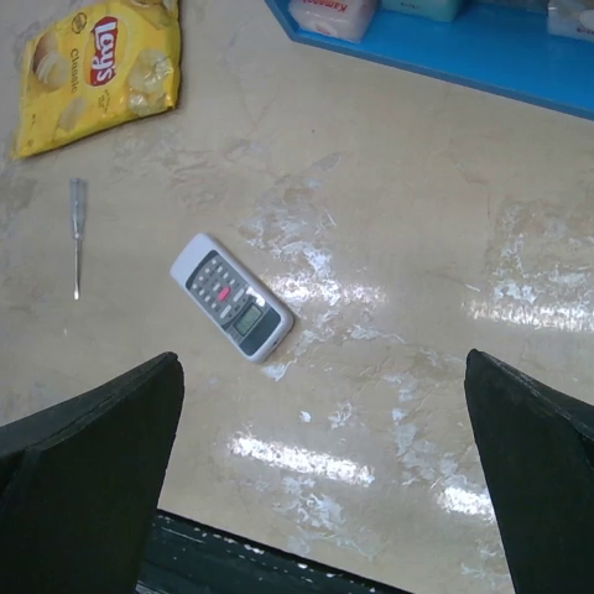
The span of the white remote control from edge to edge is 5.3 cm.
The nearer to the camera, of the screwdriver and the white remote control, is the white remote control.
